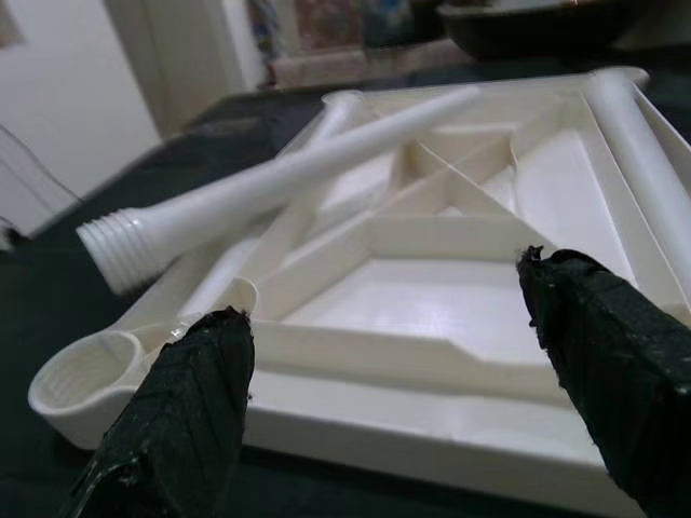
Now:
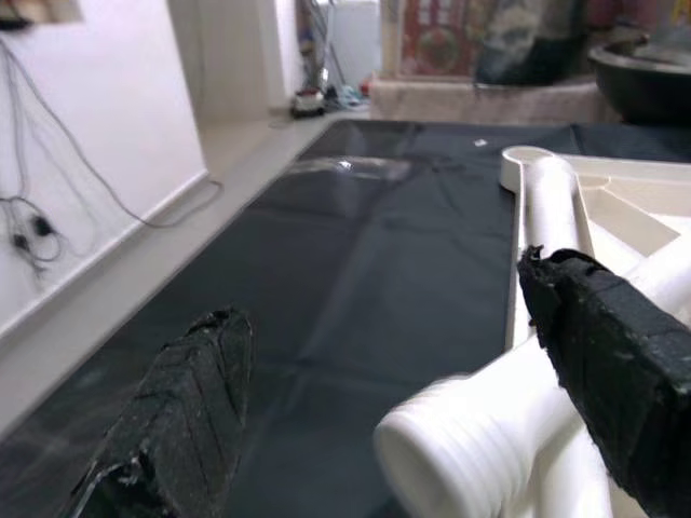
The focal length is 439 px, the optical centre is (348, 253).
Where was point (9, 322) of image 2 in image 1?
out of view
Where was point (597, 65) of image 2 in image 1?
[441, 17]
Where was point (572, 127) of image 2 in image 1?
[418, 73]
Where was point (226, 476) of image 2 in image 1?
on the gripper
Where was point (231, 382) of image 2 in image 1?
on the gripper
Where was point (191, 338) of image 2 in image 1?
on the gripper
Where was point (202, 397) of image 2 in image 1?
on the gripper
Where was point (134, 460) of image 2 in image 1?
on the gripper
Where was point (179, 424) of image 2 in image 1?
on the gripper
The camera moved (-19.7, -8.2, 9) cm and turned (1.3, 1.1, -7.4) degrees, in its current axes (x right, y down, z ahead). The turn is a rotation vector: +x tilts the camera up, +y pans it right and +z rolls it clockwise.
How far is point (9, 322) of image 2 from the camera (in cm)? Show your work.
Match in image 1: out of view, so can't triangulate
Estimated depth ≈ 121.1 cm
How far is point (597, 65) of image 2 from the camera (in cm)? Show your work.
Match in image 1: (441, 17)
Lens distortion: small
Without the rotation = (441, 17) rotated by (-1.3, -1.1, 7.4) degrees = (460, 44)
Parallax in x = 460 - 597 = -137 px
Pixels from centre = 460 - 348 = 112 px
Depth = (focal length × move right - pixels from centre × move ahead) / parallax = (439 × (-19.7) - 112 × 9) / (-137) = (-8648.3 - 1008) / (-137) = -9656.3 / (-137) = 70.5 cm
